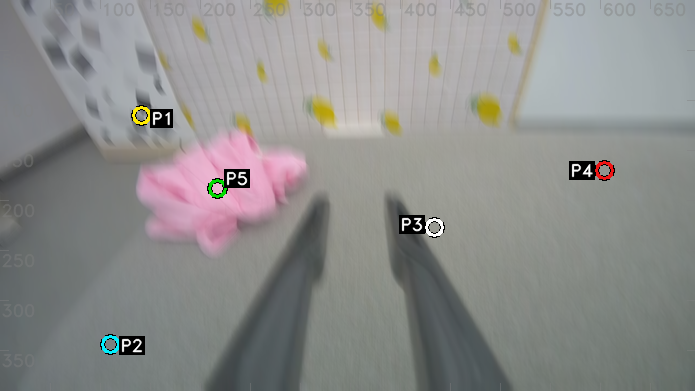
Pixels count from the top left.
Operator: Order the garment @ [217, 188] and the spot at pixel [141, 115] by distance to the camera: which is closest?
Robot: I'd say the garment @ [217, 188].
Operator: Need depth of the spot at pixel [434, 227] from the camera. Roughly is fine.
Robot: I'd estimate 284 millimeters.
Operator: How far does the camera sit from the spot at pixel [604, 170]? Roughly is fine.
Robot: That's 340 millimeters.
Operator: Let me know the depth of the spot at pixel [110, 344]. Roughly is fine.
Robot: Roughly 229 millimeters from the viewpoint.
